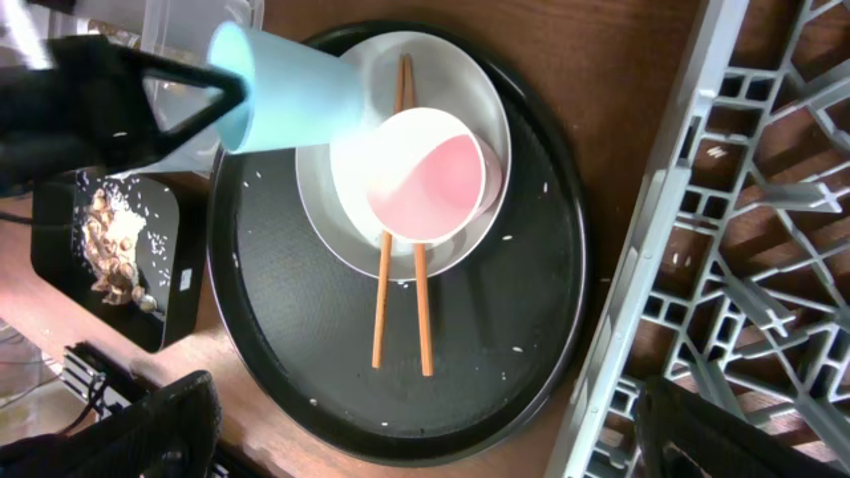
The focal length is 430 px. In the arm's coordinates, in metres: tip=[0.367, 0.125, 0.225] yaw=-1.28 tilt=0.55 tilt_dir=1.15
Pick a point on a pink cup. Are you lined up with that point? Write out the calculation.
Pink cup: at (420, 140)
Spot straight below the gripper: (560, 262)
Error right in the image ≈ -0.072 m
Error up in the image ≈ 0.079 m
Image right, in the arm's axes = (cos(yaw), sin(yaw)) = (cos(-1.28), sin(-1.28)) = (0.287, -0.958)
Image up, in the arm's axes = (-sin(yaw), cos(yaw)) = (0.958, 0.287)
Move = error right × image right + error up × image up = -0.072 × (0.287, -0.958) + 0.079 × (0.958, 0.287) = (0.055, 0.092) m
Target = tip + move = (0.367, 0.125) + (0.055, 0.092) = (0.422, 0.217) m
Distance to move = √(0.055² + 0.092²) = 0.107 m
Lined up (within 0.02 m)? 0.107 ≥ 0.02, so no
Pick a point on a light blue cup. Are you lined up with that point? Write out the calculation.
Light blue cup: at (299, 110)
Spot straight below the gripper: (560, 262)
Error right in the image ≈ -0.157 m
Error up in the image ≈ 0.102 m
Image right, in the arm's axes = (cos(yaw), sin(yaw)) = (cos(-1.28), sin(-1.28)) = (0.287, -0.958)
Image up, in the arm's axes = (-sin(yaw), cos(yaw)) = (0.958, 0.287)
Move = error right × image right + error up × image up = -0.157 × (0.287, -0.958) + 0.102 × (0.958, 0.287) = (0.053, 0.180) m
Target = tip + move = (0.367, 0.125) + (0.053, 0.180) = (0.420, 0.305) m
Distance to move = √(0.053² + 0.180²) = 0.188 m
Lined up (within 0.02 m)? 0.188 ≥ 0.02, so no
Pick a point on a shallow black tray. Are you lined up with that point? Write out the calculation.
Shallow black tray: at (405, 418)
Spot straight below the gripper: (560, 262)
Error right in the image ≈ -0.125 m
Error up in the image ≈ -0.144 m
Image right, in the arm's axes = (cos(yaw), sin(yaw)) = (cos(-1.28), sin(-1.28)) = (0.287, -0.958)
Image up, in the arm's axes = (-sin(yaw), cos(yaw)) = (0.958, 0.287)
Move = error right × image right + error up × image up = -0.125 × (0.287, -0.958) + (-0.144) × (0.958, 0.287) = (-0.174, 0.078) m
Target = tip + move = (0.367, 0.125) + (-0.174, 0.078) = (0.193, 0.203) m
Distance to move = √((-0.174)² + 0.078²) = 0.191 m
Lined up (within 0.02 m)? 0.191 ≥ 0.02, so no
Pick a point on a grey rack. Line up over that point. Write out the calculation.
Grey rack: at (751, 304)
Spot straight below the gripper: (560, 262)
Error right in the image ≈ 0.102 m
Error up in the image ≈ -0.010 m
Image right, in the arm's axes = (cos(yaw), sin(yaw)) = (cos(-1.28), sin(-1.28)) = (0.287, -0.958)
Image up, in the arm's axes = (-sin(yaw), cos(yaw)) = (0.958, 0.287)
Move = error right × image right + error up × image up = 0.102 × (0.287, -0.958) + (-0.010) × (0.958, 0.287) = (0.020, -0.101) m
Target = tip + move = (0.367, 0.125) + (0.020, -0.101) = (0.387, 0.024) m
Distance to move = √(0.020² + (-0.101)²) = 0.103 m
Lined up already (within 0.02 m)? 0.103 ≥ 0.02, so no
